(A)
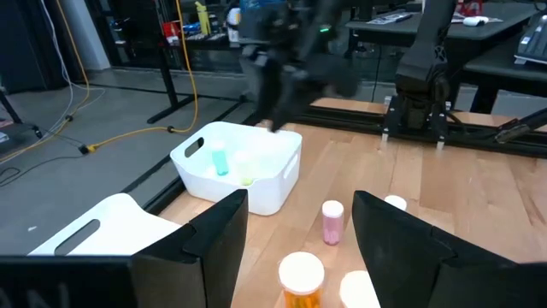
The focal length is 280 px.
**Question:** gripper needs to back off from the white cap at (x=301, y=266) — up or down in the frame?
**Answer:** up

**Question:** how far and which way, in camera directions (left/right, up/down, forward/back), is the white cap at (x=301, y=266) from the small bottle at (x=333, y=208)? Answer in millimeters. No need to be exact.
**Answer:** 49mm left / 46mm down / 74mm back

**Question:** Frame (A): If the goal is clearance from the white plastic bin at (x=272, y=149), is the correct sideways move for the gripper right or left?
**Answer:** right

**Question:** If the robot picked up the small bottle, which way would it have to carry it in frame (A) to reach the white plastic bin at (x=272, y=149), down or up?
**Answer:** up

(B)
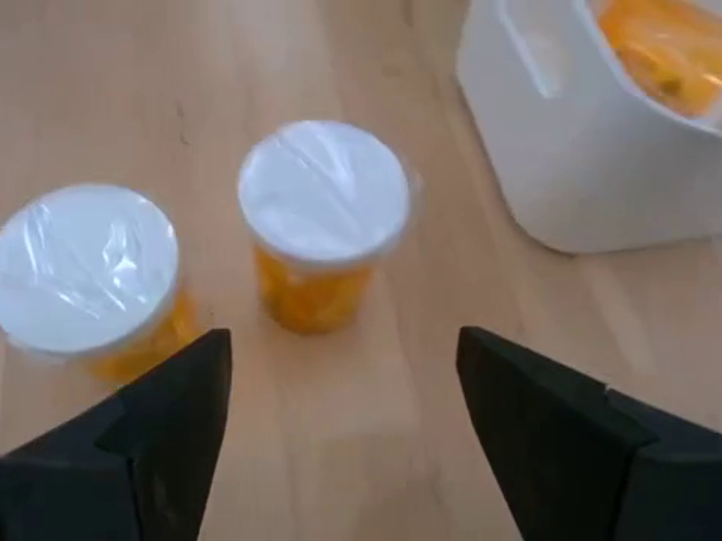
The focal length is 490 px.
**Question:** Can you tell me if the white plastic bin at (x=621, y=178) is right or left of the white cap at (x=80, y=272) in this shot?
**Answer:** right

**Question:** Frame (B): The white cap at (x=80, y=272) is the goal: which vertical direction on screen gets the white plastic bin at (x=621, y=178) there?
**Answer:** down

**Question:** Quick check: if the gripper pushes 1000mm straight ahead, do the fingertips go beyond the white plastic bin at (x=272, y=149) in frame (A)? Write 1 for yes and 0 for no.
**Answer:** 1

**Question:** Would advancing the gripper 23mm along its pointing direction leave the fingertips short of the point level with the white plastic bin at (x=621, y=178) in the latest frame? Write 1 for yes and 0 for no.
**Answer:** 1

